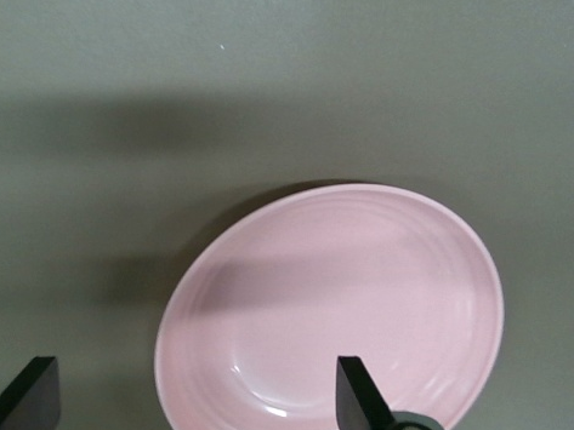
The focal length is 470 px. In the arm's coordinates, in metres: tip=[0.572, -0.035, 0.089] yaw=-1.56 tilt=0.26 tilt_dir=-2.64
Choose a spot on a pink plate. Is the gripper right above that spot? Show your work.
Pink plate: at (368, 271)
Going straight down, the gripper lands at: (188, 272)
Error right in the image ≈ 0.102 m
Error up in the image ≈ -0.020 m
Image right, in the arm's axes = (cos(yaw), sin(yaw)) = (cos(-1.56), sin(-1.56)) = (0.011, -1.000)
Image up, in the arm's axes = (-sin(yaw), cos(yaw)) = (1.000, 0.011)
Move = error right * image right + error up * image up = 0.102 * (0.011, -1.000) + (-0.020) * (1.000, 0.011) = (-0.019, -0.102) m
New position = tip + move = (0.572, -0.035) + (-0.019, -0.102) = (0.553, -0.137) m
Length of the move = sqrt((-0.019)^2 + (-0.102)^2) = 0.104 m
Lined up (within 0.02 m)? 0.104 >= 0.02, so no
